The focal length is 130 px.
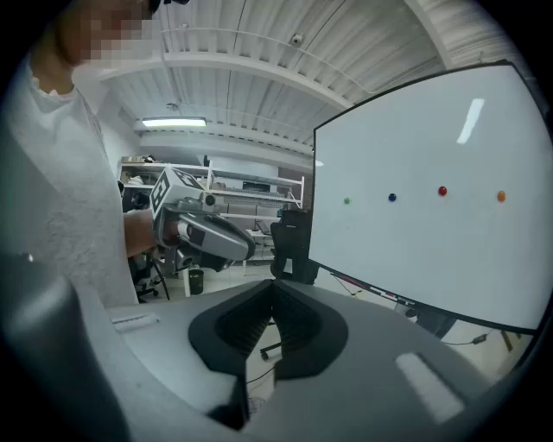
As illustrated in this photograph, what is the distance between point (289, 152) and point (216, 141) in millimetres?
1836

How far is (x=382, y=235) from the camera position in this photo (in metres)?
0.449

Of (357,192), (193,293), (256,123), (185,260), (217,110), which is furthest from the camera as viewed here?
(256,123)

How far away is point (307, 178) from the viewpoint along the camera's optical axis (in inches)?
151.72

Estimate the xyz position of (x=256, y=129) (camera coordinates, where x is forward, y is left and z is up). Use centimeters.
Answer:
(245.5, 42.6, 188.2)

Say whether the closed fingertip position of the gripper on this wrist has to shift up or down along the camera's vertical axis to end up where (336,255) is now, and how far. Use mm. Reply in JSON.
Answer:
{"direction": "down", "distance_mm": 146}

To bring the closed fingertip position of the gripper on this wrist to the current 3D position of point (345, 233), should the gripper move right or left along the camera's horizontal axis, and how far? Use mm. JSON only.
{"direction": "right", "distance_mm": 351}

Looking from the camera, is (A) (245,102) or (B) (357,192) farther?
(A) (245,102)

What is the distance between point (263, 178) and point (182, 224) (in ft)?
8.977

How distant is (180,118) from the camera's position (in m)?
1.428

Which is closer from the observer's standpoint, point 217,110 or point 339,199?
point 339,199

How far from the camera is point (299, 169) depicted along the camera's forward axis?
3.675 meters

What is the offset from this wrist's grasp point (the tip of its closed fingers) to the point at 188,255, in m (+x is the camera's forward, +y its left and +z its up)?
(0.069, 0.128, -0.005)

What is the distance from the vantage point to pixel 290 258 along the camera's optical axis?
132.5 centimetres

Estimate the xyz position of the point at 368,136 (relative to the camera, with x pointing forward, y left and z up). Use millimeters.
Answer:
(491, -445, 393)

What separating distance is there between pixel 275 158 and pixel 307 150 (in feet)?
2.721

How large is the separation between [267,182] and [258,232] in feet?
4.547

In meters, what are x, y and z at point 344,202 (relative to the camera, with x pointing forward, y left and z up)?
(0.618, -0.347, 0.080)

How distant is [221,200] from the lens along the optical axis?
3.633m

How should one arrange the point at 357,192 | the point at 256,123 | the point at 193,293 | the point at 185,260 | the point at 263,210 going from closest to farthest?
the point at 185,260 < the point at 357,192 < the point at 193,293 < the point at 256,123 < the point at 263,210

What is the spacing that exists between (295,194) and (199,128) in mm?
2746

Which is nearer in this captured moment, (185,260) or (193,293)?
(185,260)

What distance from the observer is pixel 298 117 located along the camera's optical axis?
2021 millimetres

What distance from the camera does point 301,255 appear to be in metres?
1.261

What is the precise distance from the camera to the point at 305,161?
346.7cm

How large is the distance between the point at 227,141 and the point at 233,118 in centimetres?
69.0

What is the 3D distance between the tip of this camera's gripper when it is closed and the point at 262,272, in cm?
257.9
